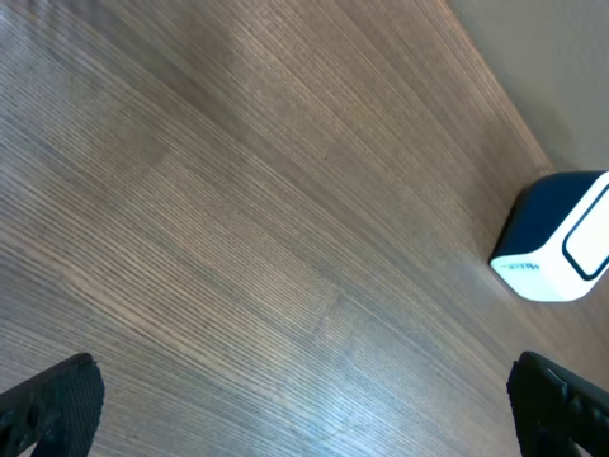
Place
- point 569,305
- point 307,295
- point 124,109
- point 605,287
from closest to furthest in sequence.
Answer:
point 124,109, point 307,295, point 569,305, point 605,287

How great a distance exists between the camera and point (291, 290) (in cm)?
30.1

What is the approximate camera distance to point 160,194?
255 millimetres

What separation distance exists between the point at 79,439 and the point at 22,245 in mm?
172

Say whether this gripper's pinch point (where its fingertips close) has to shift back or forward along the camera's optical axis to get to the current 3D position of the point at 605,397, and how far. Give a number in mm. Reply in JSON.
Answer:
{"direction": "back", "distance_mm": 25}

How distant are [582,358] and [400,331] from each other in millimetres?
321

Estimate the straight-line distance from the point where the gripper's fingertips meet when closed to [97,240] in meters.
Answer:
0.188

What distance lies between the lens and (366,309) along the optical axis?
336 mm

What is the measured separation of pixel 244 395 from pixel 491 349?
270mm

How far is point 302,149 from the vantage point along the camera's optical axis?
0.306 meters

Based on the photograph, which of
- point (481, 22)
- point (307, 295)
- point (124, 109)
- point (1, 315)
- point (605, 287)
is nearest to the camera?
point (1, 315)

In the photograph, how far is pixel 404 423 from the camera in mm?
358

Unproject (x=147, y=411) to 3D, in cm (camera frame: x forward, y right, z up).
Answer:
(25.1, -9.6, -11.2)

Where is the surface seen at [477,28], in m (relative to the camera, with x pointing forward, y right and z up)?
(0.396, 0.168, 0.194)

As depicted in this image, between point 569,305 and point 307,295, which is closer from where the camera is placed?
point 307,295

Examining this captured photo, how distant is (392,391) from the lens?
0.351 metres

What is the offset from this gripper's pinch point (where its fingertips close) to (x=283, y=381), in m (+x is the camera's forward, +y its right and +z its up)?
(0.203, -0.015, -0.077)

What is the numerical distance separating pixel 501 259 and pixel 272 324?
0.243 meters

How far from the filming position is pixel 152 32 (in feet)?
0.830

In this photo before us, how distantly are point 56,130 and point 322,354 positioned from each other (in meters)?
0.231

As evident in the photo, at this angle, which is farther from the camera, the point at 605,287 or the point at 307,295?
the point at 605,287

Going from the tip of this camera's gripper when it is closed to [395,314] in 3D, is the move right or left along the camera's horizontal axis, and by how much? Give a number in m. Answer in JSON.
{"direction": "right", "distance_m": 0.078}

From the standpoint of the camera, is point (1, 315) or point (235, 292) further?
point (235, 292)

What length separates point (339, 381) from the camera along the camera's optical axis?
0.323 meters

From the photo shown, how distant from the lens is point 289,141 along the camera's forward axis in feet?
0.988

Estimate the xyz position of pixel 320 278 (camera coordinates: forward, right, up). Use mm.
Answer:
(314, 12, -38)

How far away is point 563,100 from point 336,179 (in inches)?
10.52
